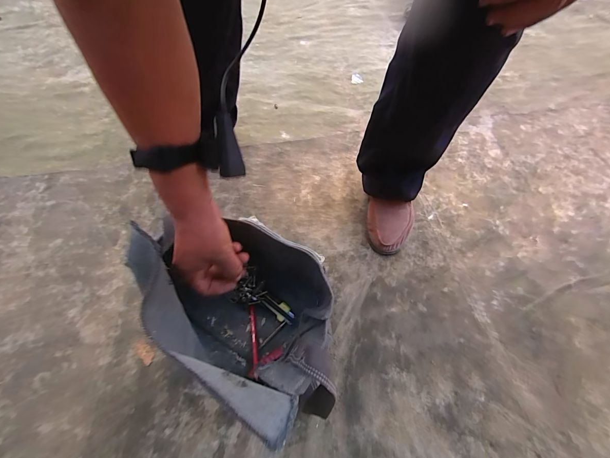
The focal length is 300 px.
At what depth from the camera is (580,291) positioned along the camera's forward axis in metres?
0.580

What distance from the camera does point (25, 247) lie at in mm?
615

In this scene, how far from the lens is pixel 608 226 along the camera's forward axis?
0.664 metres

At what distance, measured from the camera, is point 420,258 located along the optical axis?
60.7cm

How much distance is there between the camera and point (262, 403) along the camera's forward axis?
29.9 centimetres

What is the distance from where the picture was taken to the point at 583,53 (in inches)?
39.91

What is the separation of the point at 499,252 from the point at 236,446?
0.607 metres

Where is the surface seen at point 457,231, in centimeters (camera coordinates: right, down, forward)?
(32.7, 0.4, 64.2)

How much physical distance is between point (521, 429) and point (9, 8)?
6.497 ft

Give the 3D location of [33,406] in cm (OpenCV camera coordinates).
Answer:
(-42.7, 27.8, 46.7)

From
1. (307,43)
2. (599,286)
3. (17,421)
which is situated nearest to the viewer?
(17,421)

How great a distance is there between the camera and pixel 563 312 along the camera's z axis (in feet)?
1.840

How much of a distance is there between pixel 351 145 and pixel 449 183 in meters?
0.261

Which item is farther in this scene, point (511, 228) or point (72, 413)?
point (511, 228)

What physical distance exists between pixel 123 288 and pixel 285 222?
0.345 metres

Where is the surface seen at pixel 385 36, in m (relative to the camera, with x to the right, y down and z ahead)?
(0.297, -0.710, 1.081)

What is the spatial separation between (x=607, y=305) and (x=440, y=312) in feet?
1.043

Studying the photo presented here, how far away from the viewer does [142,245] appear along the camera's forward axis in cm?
35.7

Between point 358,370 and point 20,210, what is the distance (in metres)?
0.784

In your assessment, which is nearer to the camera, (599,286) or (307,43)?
(599,286)

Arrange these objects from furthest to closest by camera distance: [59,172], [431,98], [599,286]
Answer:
[59,172], [599,286], [431,98]

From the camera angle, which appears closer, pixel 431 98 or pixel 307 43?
pixel 431 98

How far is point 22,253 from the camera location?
23.91 inches
